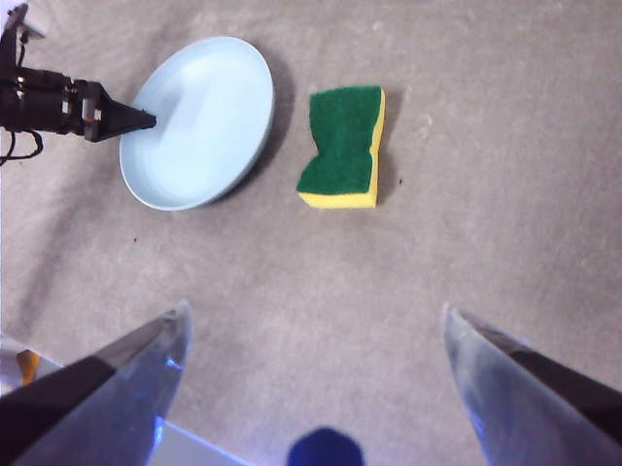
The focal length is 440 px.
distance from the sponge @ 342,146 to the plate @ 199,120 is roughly 20.0 cm
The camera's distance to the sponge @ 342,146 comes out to 36.4 cm.
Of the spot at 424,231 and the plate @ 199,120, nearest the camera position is the spot at 424,231.
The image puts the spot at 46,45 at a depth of 69.4 cm.
